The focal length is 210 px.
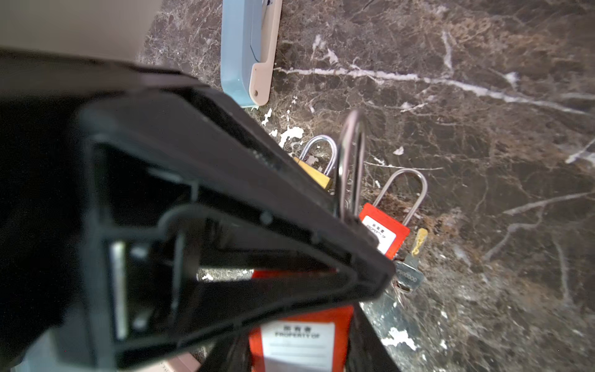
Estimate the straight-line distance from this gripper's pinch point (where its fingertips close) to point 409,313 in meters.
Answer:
0.132

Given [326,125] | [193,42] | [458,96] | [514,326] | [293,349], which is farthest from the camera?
[193,42]

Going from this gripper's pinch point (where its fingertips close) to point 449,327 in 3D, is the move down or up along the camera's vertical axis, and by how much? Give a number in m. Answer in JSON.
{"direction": "down", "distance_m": 0.051}

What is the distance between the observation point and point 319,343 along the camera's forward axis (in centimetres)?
7.5

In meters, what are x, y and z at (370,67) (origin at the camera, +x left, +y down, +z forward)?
(-0.074, -0.111, 0.208)

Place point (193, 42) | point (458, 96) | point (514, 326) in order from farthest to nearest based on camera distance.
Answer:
point (193, 42), point (458, 96), point (514, 326)

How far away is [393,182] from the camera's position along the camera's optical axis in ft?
0.616

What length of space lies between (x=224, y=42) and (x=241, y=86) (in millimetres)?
50

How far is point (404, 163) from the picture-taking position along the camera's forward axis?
186 mm

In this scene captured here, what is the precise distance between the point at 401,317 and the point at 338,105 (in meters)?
0.193

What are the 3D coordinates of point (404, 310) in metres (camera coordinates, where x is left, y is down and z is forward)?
(-0.091, 0.097, 0.175)

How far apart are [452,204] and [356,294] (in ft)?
0.480

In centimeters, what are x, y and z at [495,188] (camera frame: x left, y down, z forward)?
(-15.0, 0.1, 15.6)

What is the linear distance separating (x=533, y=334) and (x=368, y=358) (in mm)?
167

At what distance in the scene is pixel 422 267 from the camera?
0.172 metres

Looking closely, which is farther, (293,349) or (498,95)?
(498,95)

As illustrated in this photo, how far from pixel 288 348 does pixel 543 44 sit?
250 millimetres

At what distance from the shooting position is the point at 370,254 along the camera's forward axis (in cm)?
6.2

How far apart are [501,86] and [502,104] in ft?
0.046

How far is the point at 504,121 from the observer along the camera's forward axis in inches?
6.20

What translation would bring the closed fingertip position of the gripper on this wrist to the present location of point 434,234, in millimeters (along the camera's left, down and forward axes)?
(-114, -14, 76)

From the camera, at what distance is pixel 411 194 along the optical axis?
181 millimetres

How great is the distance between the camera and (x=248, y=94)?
0.233 m

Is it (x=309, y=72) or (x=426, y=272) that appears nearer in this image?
(x=426, y=272)

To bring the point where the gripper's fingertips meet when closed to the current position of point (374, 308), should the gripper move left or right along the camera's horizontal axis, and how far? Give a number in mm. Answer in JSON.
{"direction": "right", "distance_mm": 70}

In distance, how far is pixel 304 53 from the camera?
0.245 metres

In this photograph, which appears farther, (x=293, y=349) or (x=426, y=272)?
(x=426, y=272)
